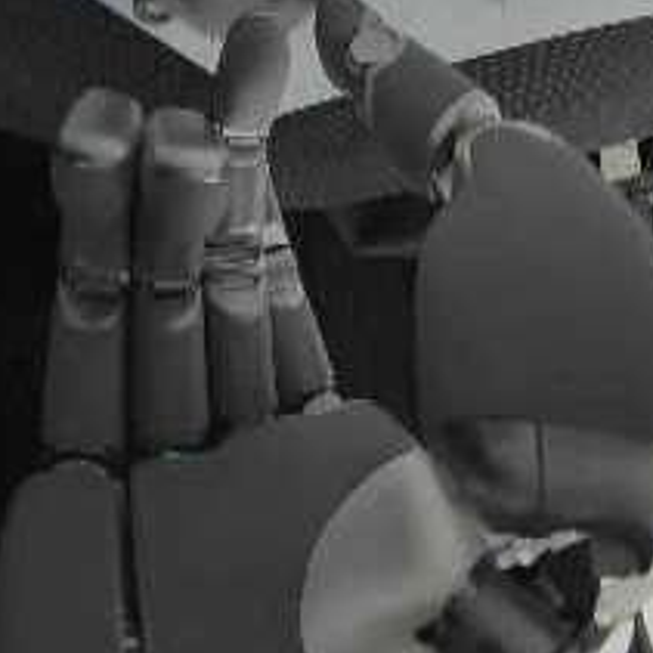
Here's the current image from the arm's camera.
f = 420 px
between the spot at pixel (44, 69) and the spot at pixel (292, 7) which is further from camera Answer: The spot at pixel (44, 69).
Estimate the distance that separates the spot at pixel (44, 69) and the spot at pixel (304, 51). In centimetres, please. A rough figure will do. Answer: 15 cm.
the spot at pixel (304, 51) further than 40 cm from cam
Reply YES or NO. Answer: NO.
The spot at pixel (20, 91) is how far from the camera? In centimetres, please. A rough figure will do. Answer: 20 cm.
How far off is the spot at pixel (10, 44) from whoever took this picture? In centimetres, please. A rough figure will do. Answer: 15 cm.
